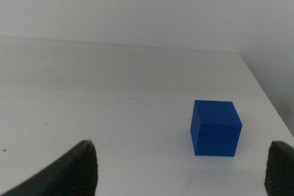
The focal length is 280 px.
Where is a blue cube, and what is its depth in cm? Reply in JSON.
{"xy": [216, 128], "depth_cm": 32.3}
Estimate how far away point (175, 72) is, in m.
0.543
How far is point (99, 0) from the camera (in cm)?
58.5
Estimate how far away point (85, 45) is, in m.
0.629
